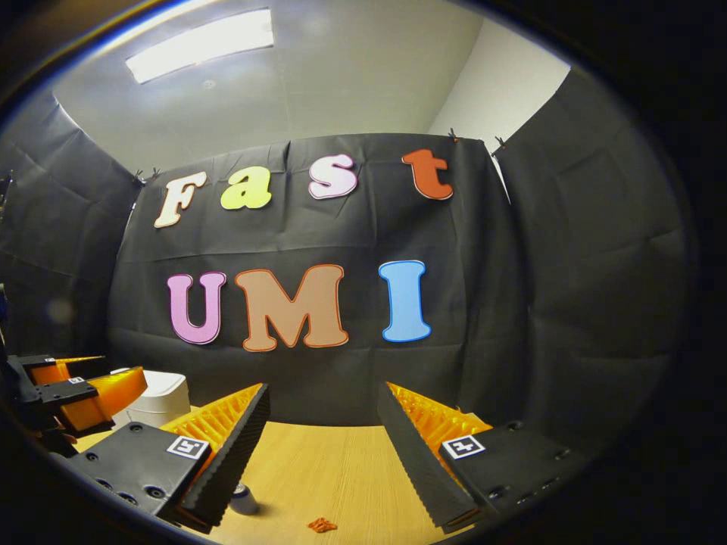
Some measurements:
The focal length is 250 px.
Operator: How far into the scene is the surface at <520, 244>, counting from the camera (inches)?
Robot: 31.9 inches
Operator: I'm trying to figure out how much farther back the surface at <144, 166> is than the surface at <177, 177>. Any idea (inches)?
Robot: 25.0 inches
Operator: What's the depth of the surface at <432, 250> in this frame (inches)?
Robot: 32.1 inches
